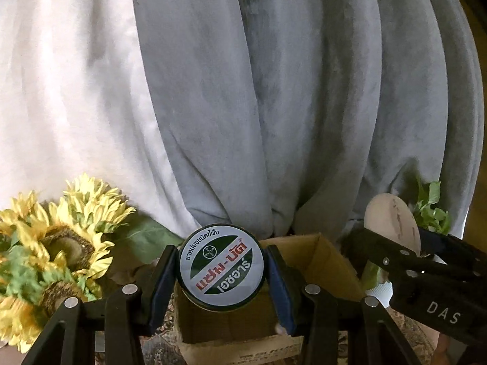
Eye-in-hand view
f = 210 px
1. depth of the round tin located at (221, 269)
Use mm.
101 millimetres.
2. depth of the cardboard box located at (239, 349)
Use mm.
177 millimetres.
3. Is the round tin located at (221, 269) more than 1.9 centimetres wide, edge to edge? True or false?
true
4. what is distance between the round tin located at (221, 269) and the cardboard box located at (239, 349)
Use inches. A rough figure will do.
~6 inches
